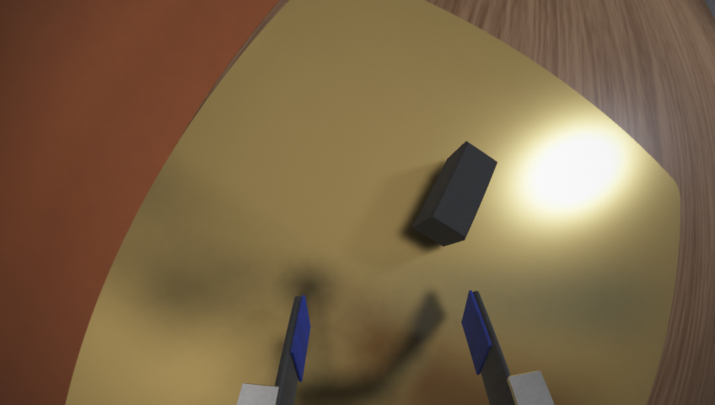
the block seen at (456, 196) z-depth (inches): 6
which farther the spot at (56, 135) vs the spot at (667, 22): spot at (56, 135)
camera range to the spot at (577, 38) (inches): 10
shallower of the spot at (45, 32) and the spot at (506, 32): spot at (506, 32)
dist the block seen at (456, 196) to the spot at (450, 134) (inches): 2
